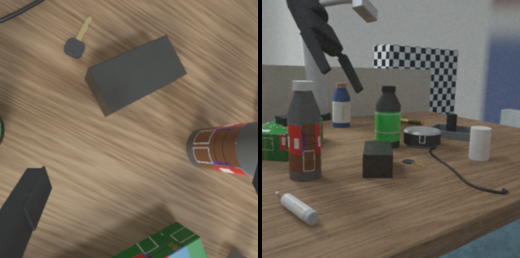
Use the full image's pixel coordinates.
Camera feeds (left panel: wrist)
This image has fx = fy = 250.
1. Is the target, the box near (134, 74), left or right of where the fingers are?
left
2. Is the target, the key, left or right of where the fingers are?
left
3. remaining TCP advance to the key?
17.2 cm
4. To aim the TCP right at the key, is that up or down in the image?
up
